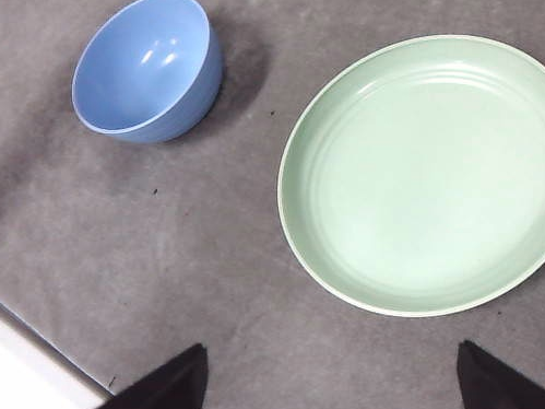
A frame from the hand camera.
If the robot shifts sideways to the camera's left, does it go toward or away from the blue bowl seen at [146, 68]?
toward
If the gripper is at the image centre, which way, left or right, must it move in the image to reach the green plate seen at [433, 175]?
right
